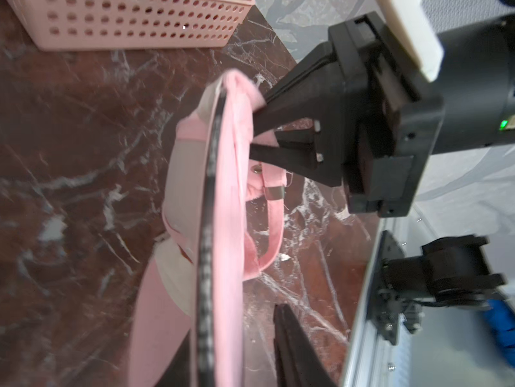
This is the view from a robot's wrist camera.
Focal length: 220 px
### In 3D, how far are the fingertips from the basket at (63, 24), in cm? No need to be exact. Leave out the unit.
29

